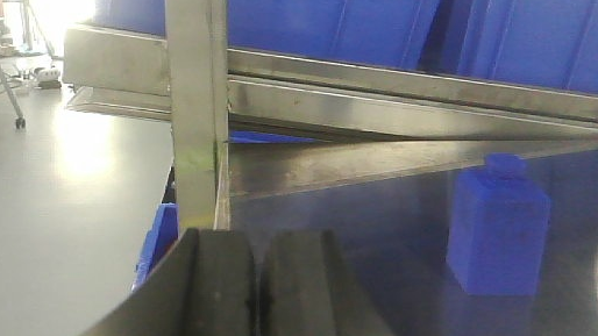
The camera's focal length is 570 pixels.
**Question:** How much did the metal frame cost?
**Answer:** Can't tell from the photo.

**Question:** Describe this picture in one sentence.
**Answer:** A robot gripper's dark fingers reach toward a dark tabletop with a blue block-like object on it, in front of a metal frame with blue bins behind it.

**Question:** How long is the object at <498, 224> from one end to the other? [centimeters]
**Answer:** Around 9.1 centimetres long.

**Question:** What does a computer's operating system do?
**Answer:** It manages the computer's hardware and lets other programs run.

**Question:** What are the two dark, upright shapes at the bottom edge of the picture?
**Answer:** The gripper's fingers.

